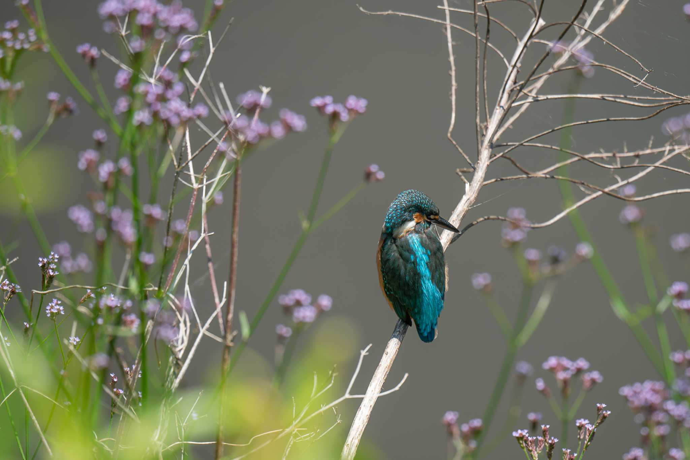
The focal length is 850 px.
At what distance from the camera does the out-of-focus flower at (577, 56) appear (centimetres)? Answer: 68.4
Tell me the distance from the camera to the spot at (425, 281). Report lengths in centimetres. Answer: 86.2
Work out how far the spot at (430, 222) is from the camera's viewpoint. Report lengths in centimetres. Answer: 87.9
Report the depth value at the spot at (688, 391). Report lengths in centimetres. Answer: 60.3
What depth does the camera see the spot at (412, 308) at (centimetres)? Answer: 85.0
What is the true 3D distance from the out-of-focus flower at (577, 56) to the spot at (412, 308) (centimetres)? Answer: 29.8
